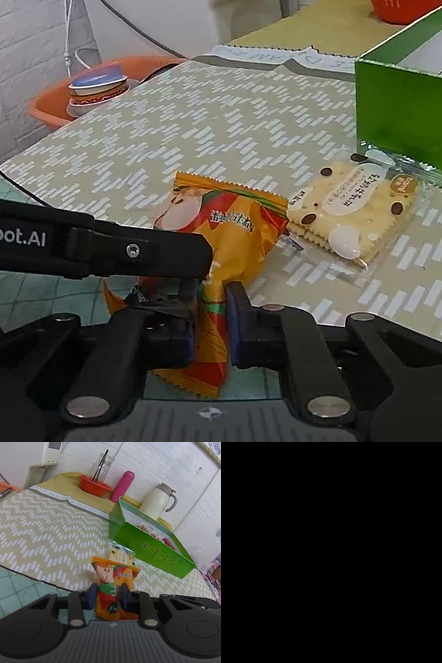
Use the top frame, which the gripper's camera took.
**What is the Euclidean distance between point x=62, y=35 and the cracker pack at x=358, y=214?**
944 millimetres.

**What is the Euclidean distance between point x=35, y=333 and point x=258, y=235?**
102 millimetres.

**What is the Euclidean distance between point x=232, y=138 and point x=427, y=201?**
153 millimetres.

**What is the Euclidean distance between point x=159, y=100 and point x=423, y=278?**
307 millimetres.

